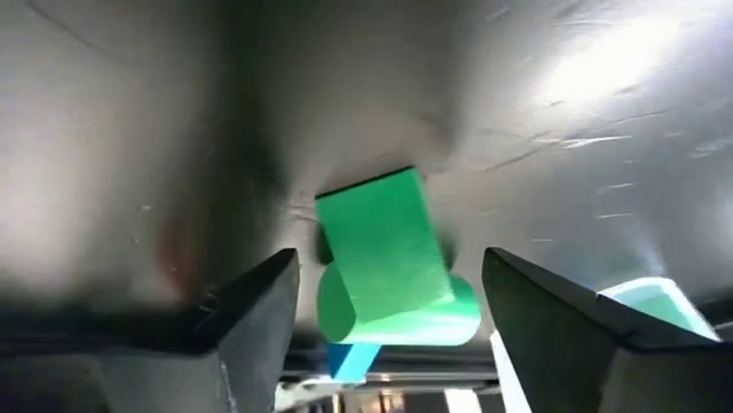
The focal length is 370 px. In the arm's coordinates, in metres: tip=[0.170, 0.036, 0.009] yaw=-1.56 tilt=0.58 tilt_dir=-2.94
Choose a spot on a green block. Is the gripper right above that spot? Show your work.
Green block: at (389, 270)
Where the gripper would land: (400, 267)
Error right in the picture ≈ -0.003 m
Error up in the picture ≈ 0.001 m
Picture right, in the arm's axes = (cos(yaw), sin(yaw)) = (cos(-1.56), sin(-1.56)) = (0.011, -1.000)
Picture up, in the arm's axes = (-sin(yaw), cos(yaw)) = (1.000, 0.011)
Move = error right · picture right + error up · picture up = -0.003 · (0.011, -1.000) + 0.001 · (1.000, 0.011) = (0.001, 0.003) m
Goal = tip + move = (0.170, 0.036) + (0.001, 0.003) = (0.171, 0.039) m
Distance to move = √(0.001² + 0.003²) = 0.003 m
Lined up (within 0.02 m)? 0.003 < 0.02, so yes
